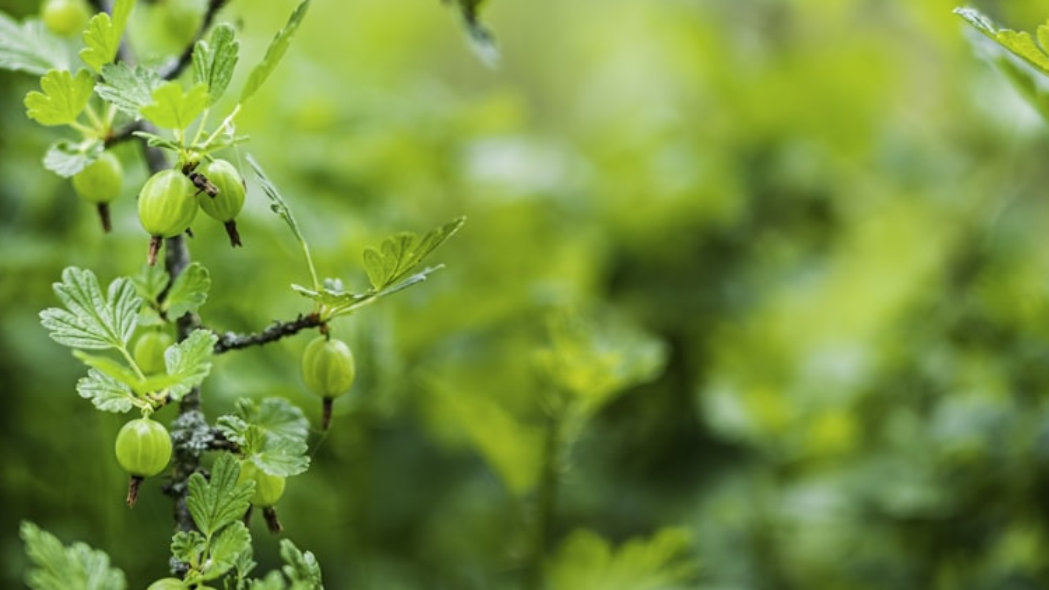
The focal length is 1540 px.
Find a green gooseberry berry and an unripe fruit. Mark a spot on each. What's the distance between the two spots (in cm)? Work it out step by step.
Green gooseberry berry: pixel (165, 207), depth ~ 29.8 cm
Unripe fruit: pixel (327, 371), depth ~ 31.2 cm
Offset across the image ~ 4.5 cm
Depth offset = 31.2 - 29.8 = 1.4 cm
Straight-line distance = sqrt(offset across the image**2 + depth offset**2) = sqrt(4.5**2 + 1.4**2) = 4.7 cm
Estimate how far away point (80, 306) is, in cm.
30.4
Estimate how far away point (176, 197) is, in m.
0.298
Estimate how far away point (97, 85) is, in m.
0.307
